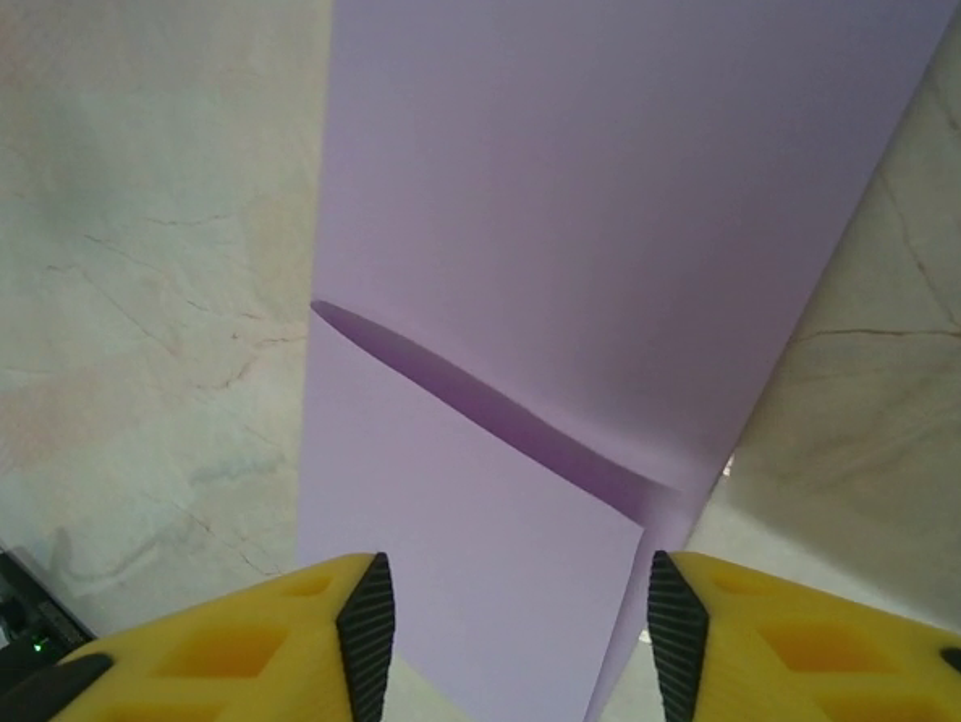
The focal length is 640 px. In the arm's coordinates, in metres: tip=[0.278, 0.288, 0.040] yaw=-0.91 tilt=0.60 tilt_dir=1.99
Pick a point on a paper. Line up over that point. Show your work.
Paper: pixel (599, 164)
Spot straight below the gripper: (611, 491)
Gap right in the image ≈ -0.004 m
Gap up in the image ≈ 0.057 m
Image right, in the arm's axes = (cos(yaw), sin(yaw)) = (cos(-0.91), sin(-0.91)) = (0.614, -0.790)
Image up, in the arm's axes = (-sin(yaw), cos(yaw)) = (0.790, 0.614)
Move = gap right × image right + gap up × image up = -0.004 × (0.614, -0.790) + 0.057 × (0.790, 0.614) = (0.043, 0.038) m
Target = tip + move = (0.278, 0.288) + (0.043, 0.038) = (0.321, 0.326) m
Distance to move = √(0.043² + 0.038²) = 0.057 m
Already lined up (within 0.02 m)? 0.057 ≥ 0.02, so no
